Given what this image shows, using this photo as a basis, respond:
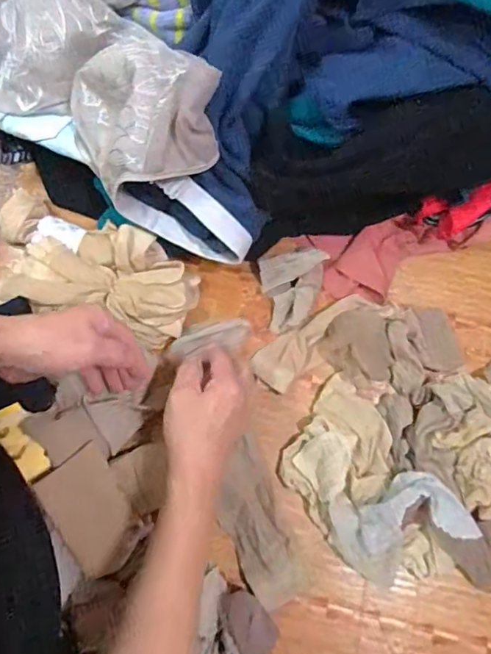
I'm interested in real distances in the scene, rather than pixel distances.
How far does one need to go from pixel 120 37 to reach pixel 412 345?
1.483 feet

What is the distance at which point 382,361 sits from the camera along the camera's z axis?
22.93 inches

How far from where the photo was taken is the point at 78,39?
483 millimetres

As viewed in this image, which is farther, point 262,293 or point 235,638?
point 262,293

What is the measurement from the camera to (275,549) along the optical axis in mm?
554

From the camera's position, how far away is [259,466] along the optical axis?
568mm

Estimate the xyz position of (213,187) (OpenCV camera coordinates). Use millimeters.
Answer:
(-31, -140, 491)

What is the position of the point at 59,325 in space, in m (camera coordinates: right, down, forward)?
(-0.150, -0.007, 0.427)

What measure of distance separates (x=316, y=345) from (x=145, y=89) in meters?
0.32

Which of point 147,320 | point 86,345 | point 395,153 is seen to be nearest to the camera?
point 86,345

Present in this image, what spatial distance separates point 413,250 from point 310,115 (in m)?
0.22

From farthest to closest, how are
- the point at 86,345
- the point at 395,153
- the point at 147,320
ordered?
the point at 147,320, the point at 395,153, the point at 86,345

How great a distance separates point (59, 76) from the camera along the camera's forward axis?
48.9cm

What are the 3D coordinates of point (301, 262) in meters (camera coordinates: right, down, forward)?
(0.061, -0.079, 0.579)

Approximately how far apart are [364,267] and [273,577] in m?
0.32

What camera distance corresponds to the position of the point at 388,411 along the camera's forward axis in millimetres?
580

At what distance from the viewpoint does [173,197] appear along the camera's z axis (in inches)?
19.07

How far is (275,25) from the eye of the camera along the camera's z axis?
0.44m

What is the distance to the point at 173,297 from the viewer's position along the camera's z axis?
0.56 meters

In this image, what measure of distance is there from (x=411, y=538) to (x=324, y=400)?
5.75 inches

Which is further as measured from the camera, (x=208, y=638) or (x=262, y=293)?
(x=262, y=293)

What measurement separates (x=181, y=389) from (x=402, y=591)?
0.29m
